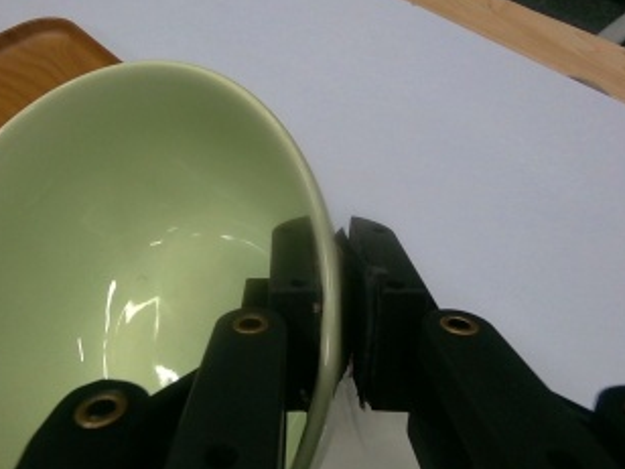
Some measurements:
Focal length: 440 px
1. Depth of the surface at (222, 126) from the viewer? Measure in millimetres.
Approximately 137 millimetres.
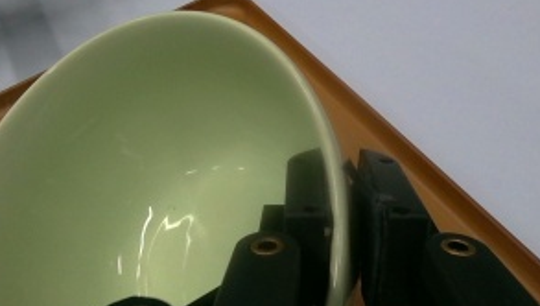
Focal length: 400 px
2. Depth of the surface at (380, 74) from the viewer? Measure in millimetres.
Approximately 283 millimetres.
